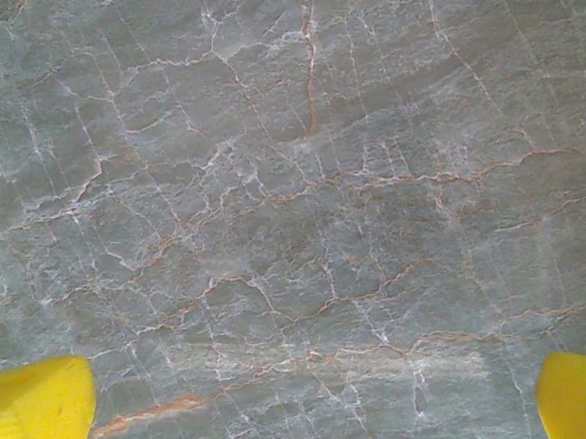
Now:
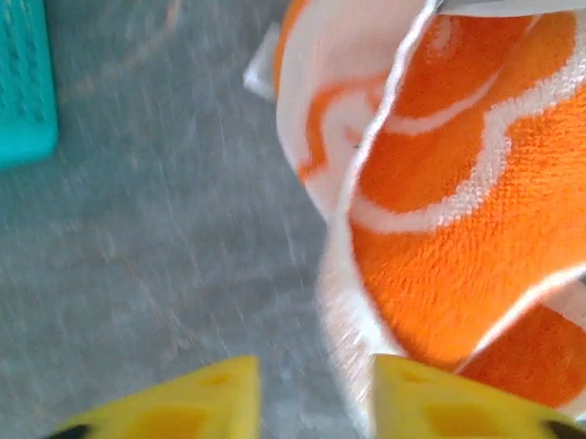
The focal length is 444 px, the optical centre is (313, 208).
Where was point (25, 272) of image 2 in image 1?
out of view
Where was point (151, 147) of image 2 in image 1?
out of view
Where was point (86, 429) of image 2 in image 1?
on the gripper
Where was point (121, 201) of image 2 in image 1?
out of view
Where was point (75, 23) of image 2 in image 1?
out of view
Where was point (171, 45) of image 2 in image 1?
out of view
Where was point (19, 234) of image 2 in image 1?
out of view
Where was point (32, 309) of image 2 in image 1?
out of view
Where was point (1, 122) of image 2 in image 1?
out of view
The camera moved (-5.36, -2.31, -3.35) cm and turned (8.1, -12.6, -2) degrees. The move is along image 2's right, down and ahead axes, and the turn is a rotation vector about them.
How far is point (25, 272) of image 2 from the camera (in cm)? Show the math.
Match in image 1: out of view, so can't triangulate
Depth by eye ≈ 28.6 cm
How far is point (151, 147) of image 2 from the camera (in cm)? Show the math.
Match in image 1: out of view, so can't triangulate
Depth by eye ≈ 24.6 cm
